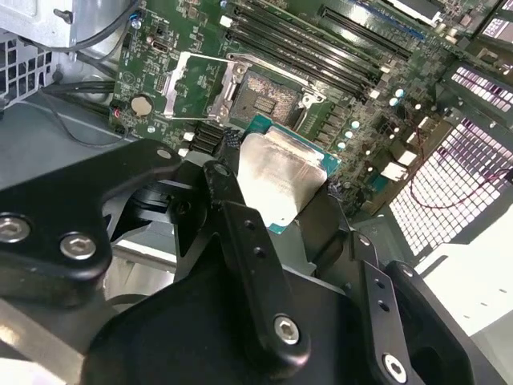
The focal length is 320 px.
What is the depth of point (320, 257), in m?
0.13
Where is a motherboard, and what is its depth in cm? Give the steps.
Pixel: (345, 74)
Opposite edges: (112, 108), (439, 108)
Span in pixels = 439 - 112 = 327 px
True span ≈ 31.8 cm
Depth = focal length × true span / span in pixels = 320 × 31.8 / 327 = 31.1 cm
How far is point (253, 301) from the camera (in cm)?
6.4
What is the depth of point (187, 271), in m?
0.10
